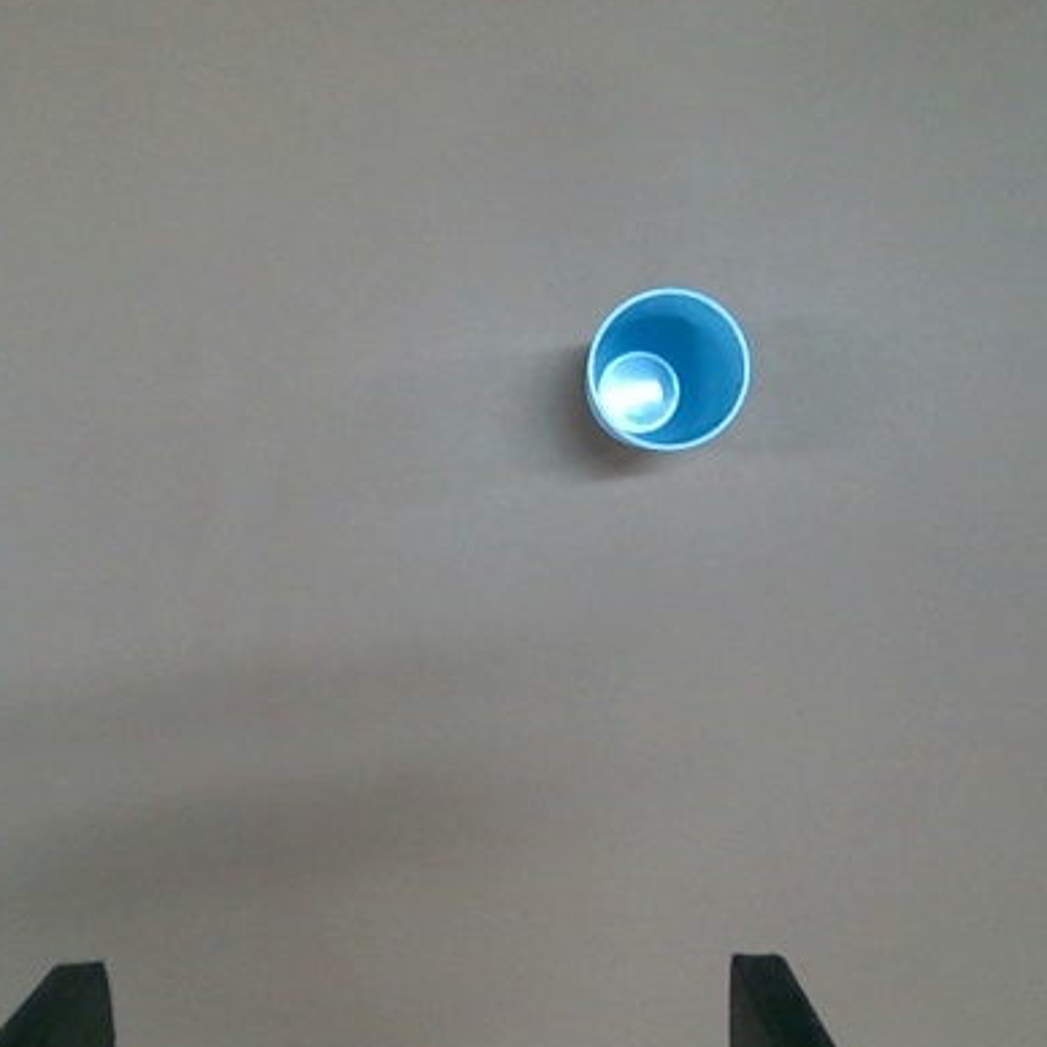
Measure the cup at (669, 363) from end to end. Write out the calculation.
True span ≈ 8.6 cm
Edges: (669, 290), (669, 450)
Span in pixels = 450 - 290 = 160 px
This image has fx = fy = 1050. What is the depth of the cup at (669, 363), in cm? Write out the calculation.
Depth = focal length × true span / span in pixels = 1050 × 8.6 / 160 = 56.4 cm
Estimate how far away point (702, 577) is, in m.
0.62
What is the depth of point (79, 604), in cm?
62.7
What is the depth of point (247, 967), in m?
0.65
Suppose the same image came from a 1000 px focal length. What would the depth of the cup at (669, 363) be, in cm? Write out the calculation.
Depth = focal length × true span / span in pixels = 1000 × 8.6 / 160 = 53.8 cm
